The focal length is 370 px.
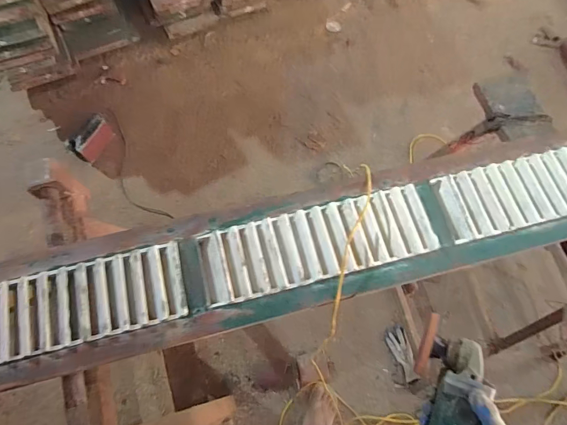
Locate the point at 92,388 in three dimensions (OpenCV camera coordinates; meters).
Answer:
(-0.439, 0.408, 0.822)

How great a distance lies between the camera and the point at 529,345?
153.2cm

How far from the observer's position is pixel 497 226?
893 mm

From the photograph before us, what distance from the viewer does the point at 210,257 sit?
2.789 feet

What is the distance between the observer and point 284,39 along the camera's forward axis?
2.170m

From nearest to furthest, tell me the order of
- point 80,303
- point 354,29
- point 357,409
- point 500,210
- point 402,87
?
point 80,303, point 500,210, point 357,409, point 402,87, point 354,29

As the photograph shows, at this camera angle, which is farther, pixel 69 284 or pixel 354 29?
pixel 354 29

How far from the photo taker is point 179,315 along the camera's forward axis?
0.781 meters

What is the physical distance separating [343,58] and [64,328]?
1.876 metres

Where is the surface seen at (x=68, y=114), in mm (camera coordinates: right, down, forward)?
(-1085, -488, 1905)

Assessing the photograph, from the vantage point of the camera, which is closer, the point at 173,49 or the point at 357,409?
the point at 357,409

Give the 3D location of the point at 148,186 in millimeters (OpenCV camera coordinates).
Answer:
(-621, -113, 1721)

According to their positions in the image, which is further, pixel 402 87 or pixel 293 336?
pixel 402 87

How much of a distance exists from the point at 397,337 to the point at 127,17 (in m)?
2.054

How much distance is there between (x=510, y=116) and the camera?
1.073m

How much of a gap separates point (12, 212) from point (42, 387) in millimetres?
800

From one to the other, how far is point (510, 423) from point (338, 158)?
4.373ft

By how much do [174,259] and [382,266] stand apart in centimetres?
47.3

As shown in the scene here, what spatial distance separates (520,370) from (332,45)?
1847 millimetres

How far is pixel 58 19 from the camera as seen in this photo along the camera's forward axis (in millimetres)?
1842

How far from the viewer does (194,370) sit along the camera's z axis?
1396 mm

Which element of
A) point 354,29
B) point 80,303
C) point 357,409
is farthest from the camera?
point 354,29

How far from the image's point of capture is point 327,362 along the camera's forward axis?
144.4cm
